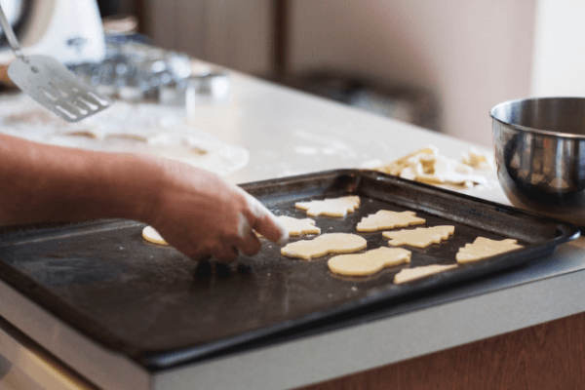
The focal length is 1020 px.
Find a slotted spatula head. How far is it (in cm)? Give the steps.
Location: (56, 87)
Edges: (12, 62), (98, 111)
Span in the image = √((98 − 12)² + (111 − 62)²) = 99 px
Real span ≈ 11.2 cm
Distance from the camera = focal length × real span / span in the image = 1020 × 11.2 / 99 = 115.4 cm
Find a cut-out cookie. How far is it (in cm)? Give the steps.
Location: (325, 246)
Edges: (281, 252), (365, 240)
Span in the image = √((365 − 281)² + (252 − 240)²) = 85 px
Real span ≈ 7.1 cm
Distance from the camera = focal length × real span / span in the image = 1020 × 7.1 / 85 = 85.2 cm
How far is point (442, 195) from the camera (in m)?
0.950
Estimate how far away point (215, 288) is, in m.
0.777
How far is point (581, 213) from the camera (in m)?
0.896
